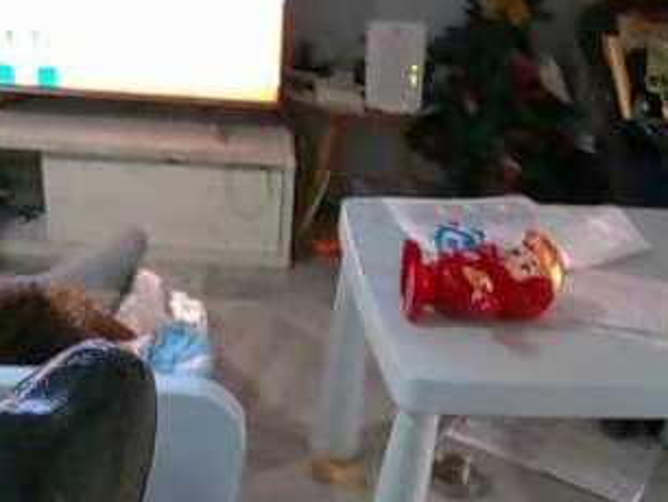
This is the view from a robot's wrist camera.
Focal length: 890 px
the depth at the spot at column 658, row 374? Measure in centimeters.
About 93.0 cm.
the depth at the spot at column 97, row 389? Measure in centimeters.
About 8.4 cm.
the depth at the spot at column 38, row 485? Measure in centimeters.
About 6.8 cm.
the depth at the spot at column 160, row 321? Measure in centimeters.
About 126.8 cm.
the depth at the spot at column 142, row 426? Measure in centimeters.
About 9.8 cm.
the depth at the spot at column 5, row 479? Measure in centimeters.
About 6.6 cm.
